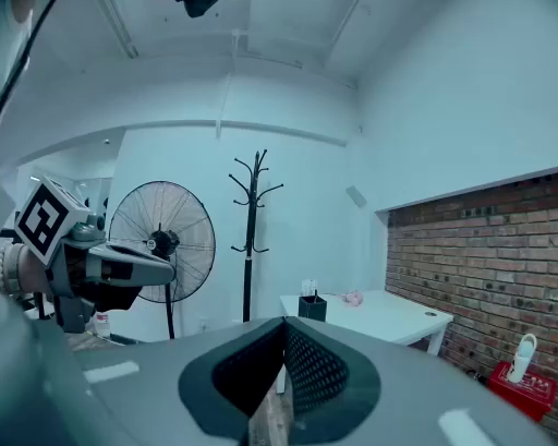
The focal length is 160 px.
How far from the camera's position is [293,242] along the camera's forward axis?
1.351 metres

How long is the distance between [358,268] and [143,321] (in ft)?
6.470

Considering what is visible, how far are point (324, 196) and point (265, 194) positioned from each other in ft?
1.703

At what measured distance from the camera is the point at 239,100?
1383 mm

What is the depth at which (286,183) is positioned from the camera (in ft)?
4.604

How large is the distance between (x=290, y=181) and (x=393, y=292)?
1.300 metres

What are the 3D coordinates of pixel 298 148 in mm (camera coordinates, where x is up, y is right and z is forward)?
(685, 169, 1461)

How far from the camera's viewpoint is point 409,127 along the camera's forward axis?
36.45 inches

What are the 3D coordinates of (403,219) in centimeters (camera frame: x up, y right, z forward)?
(4.3, 101.1, 114.3)

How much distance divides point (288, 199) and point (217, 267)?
2.636 ft

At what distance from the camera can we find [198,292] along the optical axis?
119.1 centimetres

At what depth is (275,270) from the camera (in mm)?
1302

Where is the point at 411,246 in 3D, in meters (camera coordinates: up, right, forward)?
(-0.167, 1.007, 1.034)

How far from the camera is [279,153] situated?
1430 millimetres

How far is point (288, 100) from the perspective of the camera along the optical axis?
4.748 ft

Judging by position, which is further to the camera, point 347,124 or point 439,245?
point 347,124

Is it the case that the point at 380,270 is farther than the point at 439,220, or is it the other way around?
the point at 380,270

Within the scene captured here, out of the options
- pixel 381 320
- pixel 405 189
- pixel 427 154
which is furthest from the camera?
pixel 405 189

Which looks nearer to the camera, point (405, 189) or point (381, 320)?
point (381, 320)

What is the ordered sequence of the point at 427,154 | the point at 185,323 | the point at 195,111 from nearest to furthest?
the point at 427,154
the point at 185,323
the point at 195,111

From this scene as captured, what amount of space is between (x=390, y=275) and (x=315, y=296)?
3.211 feet

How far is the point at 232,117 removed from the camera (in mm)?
1353

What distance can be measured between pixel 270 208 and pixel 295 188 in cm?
28.5
